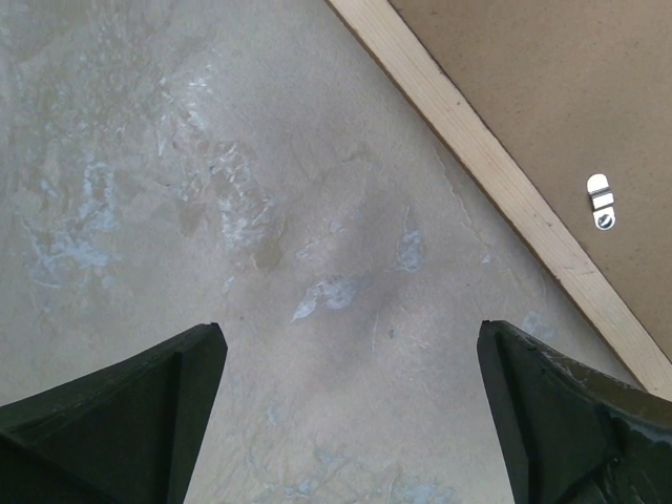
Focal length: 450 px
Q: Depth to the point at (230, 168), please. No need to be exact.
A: 19 centimeters
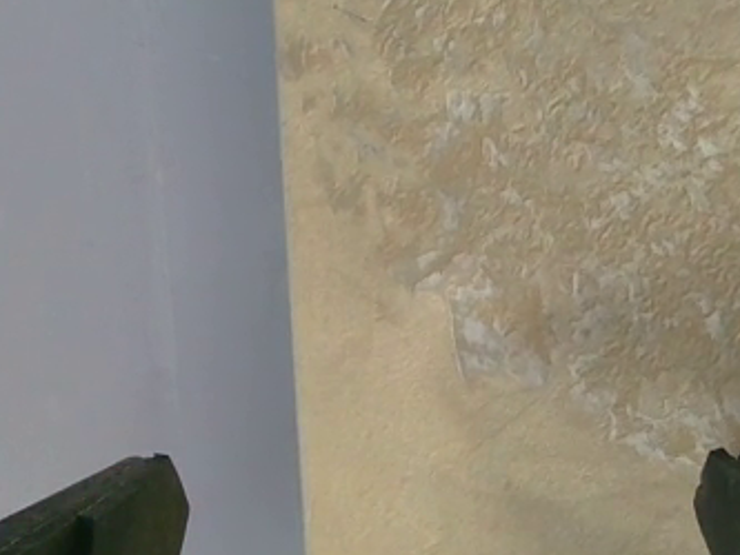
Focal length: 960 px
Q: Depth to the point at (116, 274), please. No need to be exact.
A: 25 centimeters
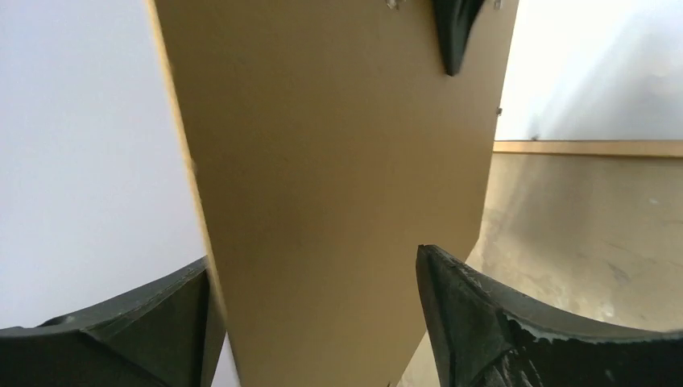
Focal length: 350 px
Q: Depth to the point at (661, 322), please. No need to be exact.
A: 34 centimeters
